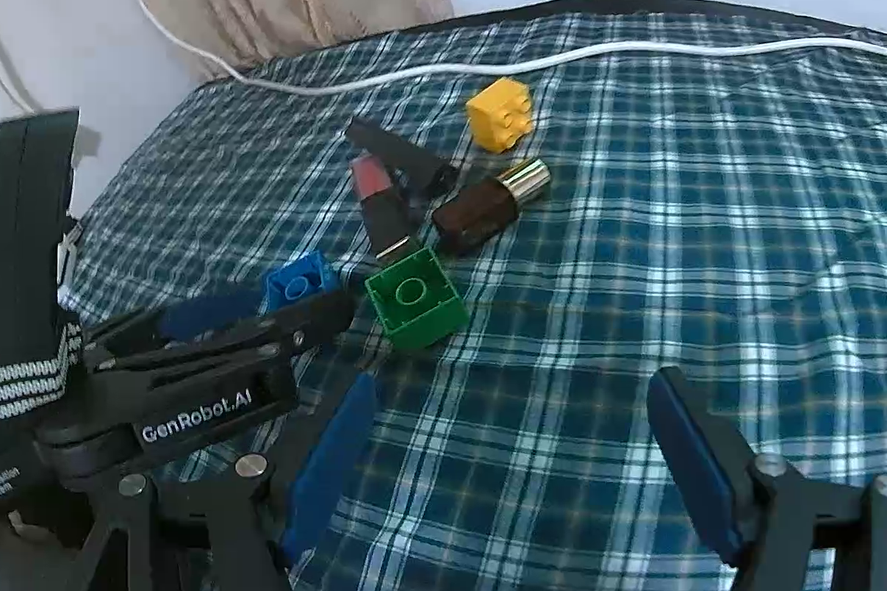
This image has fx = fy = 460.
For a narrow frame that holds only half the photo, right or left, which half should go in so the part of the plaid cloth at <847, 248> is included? right
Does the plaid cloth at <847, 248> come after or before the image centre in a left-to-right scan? after
